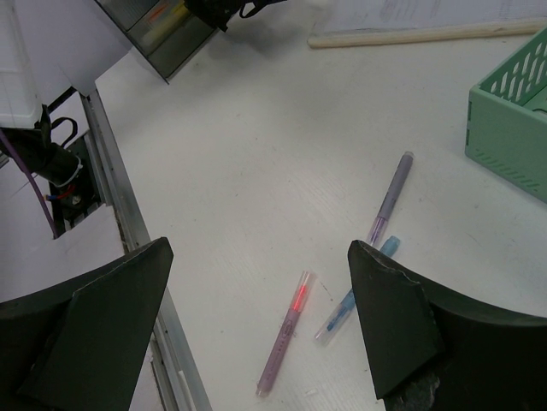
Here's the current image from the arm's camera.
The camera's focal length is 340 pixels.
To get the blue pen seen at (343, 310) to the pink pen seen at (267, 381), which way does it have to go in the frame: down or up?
Down.

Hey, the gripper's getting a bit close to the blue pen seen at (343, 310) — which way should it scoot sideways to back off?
Left.

